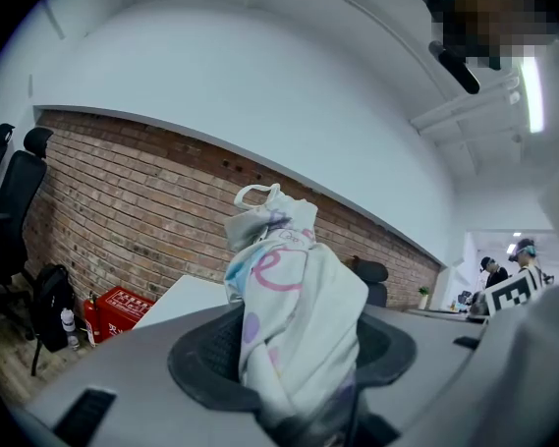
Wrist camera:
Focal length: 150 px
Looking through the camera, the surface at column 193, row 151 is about 73.1cm away.
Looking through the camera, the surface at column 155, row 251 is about 66.2cm away.
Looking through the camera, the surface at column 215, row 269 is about 74.9cm away.
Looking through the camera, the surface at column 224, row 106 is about 63.2cm away.
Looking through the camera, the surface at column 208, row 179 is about 75.6cm away.
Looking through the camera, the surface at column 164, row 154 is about 68.4cm away.
